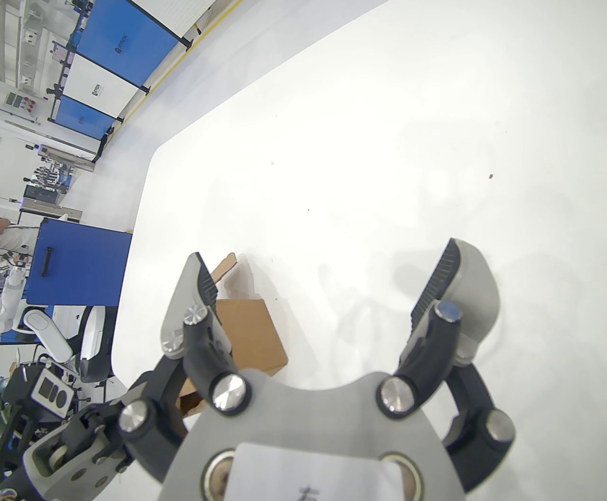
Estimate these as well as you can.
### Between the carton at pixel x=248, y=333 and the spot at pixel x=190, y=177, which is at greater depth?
The spot at pixel x=190, y=177 is deeper.

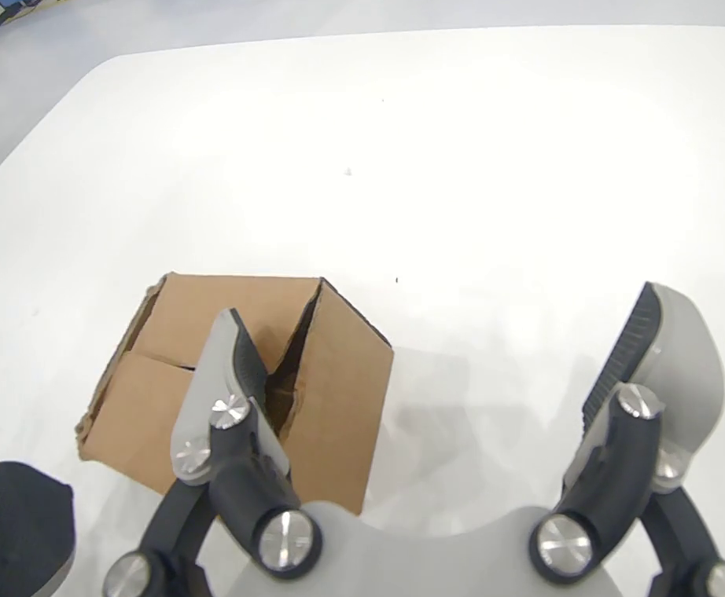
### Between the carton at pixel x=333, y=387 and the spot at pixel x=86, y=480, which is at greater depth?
The spot at pixel x=86, y=480 is deeper.

